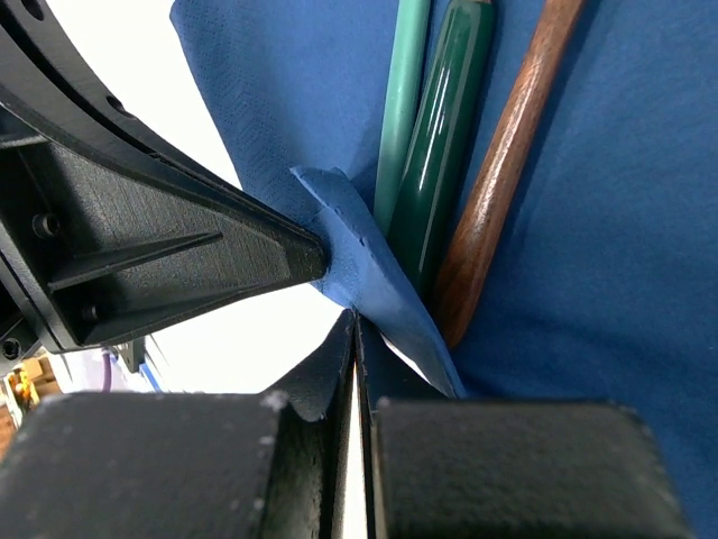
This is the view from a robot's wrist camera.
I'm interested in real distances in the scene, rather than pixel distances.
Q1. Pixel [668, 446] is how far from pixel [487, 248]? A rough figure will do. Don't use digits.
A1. two inches

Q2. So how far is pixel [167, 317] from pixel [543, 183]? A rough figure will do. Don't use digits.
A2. five inches

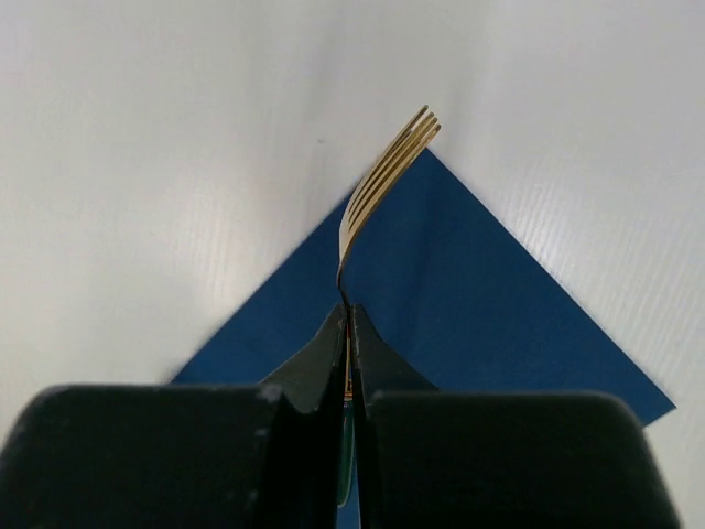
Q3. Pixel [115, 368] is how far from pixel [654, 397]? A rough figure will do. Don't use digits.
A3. twelve inches

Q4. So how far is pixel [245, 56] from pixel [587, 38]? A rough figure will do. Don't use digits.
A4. six inches

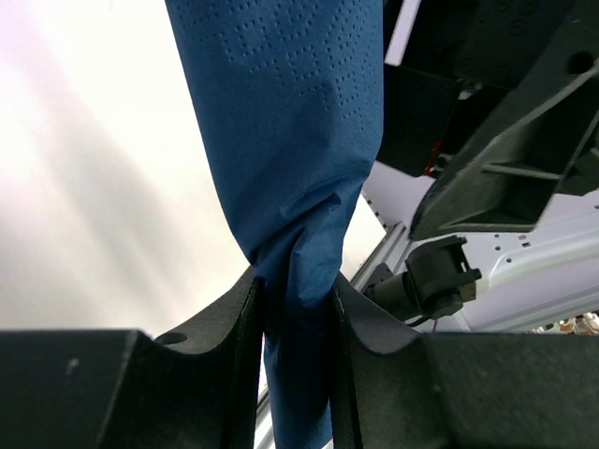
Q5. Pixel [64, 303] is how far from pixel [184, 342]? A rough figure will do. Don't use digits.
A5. eight inches

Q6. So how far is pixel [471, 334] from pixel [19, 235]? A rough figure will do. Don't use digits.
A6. eleven inches

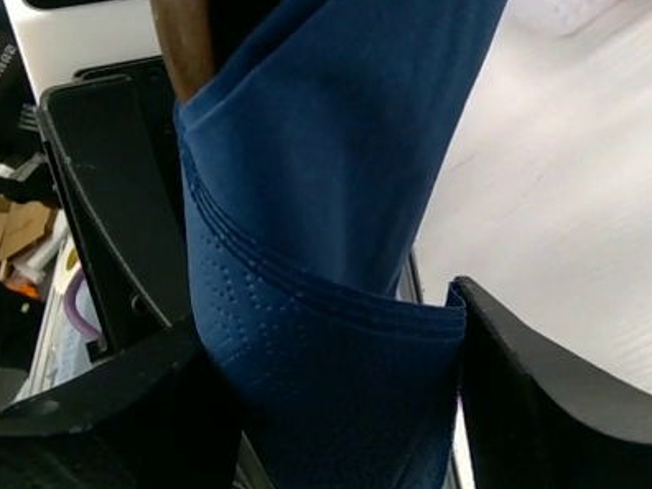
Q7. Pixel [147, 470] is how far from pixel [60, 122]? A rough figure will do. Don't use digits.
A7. four inches

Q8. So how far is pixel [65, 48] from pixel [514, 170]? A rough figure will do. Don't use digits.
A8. twelve inches

